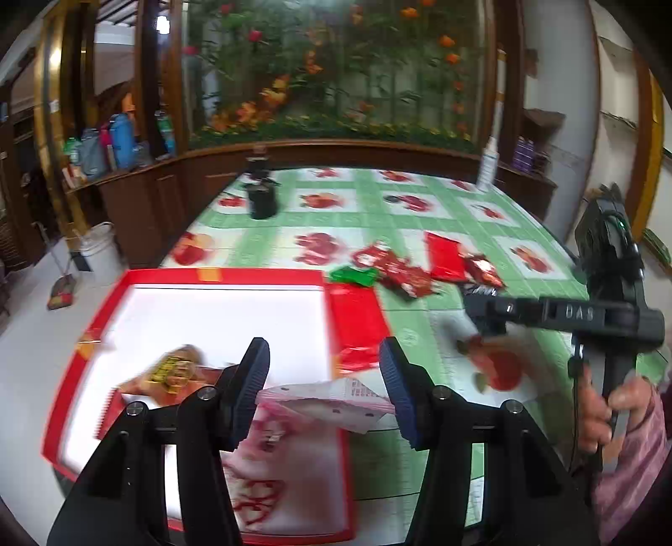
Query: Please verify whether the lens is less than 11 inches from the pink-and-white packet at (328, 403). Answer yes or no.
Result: yes
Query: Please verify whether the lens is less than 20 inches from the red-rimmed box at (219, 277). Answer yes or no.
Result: yes
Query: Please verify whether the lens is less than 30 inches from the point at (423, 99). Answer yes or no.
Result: no
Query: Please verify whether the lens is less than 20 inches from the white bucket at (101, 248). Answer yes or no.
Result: no
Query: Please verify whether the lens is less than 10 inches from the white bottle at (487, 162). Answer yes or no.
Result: no
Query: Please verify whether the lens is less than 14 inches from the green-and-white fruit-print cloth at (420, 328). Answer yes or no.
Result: yes
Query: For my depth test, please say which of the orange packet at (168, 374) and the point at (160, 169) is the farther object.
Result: the point at (160, 169)
